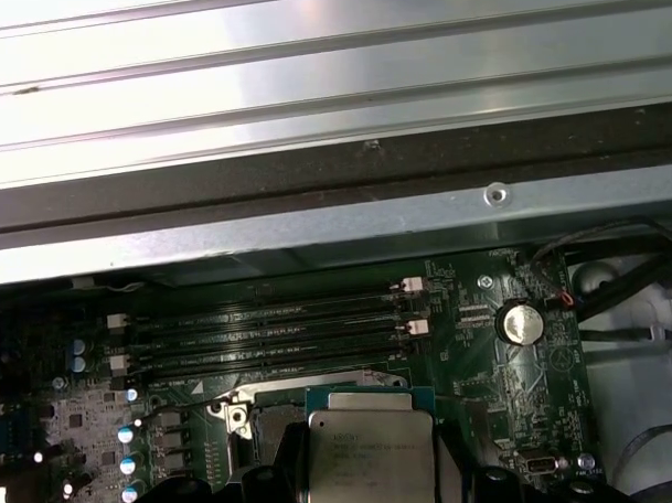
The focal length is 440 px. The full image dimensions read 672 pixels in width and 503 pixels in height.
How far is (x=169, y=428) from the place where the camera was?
0.22 m

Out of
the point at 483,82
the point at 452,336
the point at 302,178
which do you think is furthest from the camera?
the point at 483,82

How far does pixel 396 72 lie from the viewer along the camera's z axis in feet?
0.89

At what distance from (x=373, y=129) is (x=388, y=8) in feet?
0.26

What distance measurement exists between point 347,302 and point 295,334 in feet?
0.10

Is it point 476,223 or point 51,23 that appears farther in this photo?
point 51,23

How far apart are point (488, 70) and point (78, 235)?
259 millimetres

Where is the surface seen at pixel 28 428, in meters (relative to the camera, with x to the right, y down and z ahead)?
(-0.161, 0.093, 0.225)

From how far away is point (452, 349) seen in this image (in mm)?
224

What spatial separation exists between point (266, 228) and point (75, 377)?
205 millimetres

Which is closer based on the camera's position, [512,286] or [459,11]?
[512,286]

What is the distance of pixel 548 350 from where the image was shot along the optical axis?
0.22 metres

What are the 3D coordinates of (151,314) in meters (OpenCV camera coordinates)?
(-0.098, 0.034, 0.231)

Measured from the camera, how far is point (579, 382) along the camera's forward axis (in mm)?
220

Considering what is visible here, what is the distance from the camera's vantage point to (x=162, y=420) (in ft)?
0.72

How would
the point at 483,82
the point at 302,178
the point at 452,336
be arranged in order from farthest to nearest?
the point at 483,82
the point at 452,336
the point at 302,178

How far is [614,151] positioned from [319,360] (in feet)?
0.57

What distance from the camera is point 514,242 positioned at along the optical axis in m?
0.22

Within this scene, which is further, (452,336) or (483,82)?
(483,82)

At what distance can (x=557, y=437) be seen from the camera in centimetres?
21.7

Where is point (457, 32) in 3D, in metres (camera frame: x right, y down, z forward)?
(0.076, -0.137, 0.271)

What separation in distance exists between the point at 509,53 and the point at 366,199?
241mm

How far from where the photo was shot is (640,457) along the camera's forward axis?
22.7 cm
